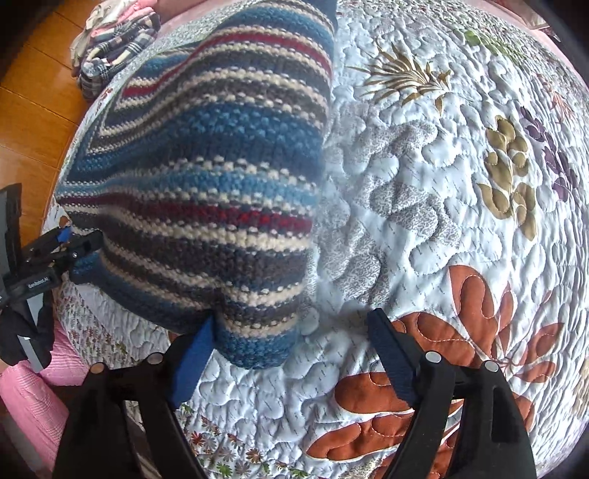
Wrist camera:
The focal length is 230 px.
the surface at (124, 280) → the surface at (308, 414) length (millimetres)	143
the white quilted bedspread at (423, 221) range from camera (millimetres)	108
the surface at (148, 293) ↔ the white quilted bedspread at (423, 221) distance (millimetres)	160
